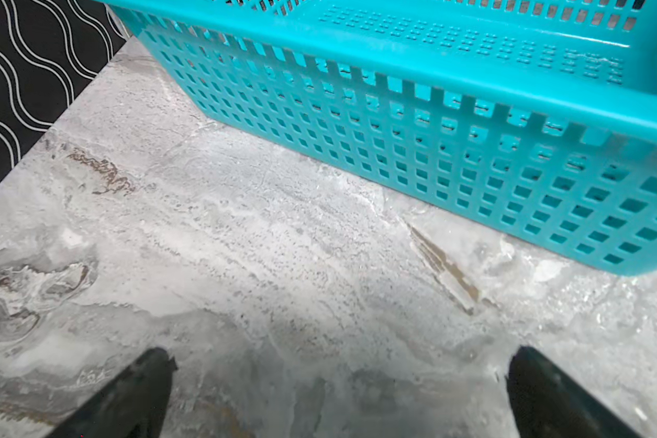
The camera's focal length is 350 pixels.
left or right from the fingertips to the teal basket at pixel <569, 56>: right
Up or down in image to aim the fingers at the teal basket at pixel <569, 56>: up
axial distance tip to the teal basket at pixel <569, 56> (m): 0.222
